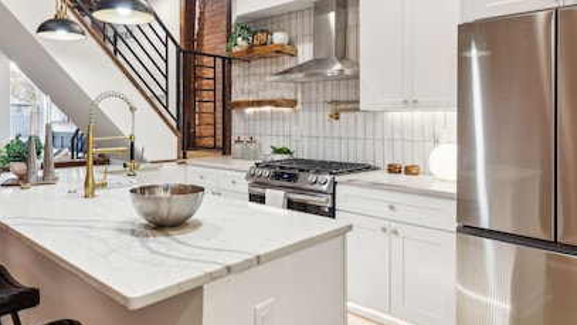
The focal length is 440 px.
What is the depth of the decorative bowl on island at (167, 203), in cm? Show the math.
Opposite edges: (130, 197), (204, 195)
Real size ≈ 27.0 cm
Apparent size = √((204 - 130)² + (197 - 195)²) = 74 px
Distance from the camera = focal length × real size / apparent size = 440 × 27.0 / 74 = 160.5 cm
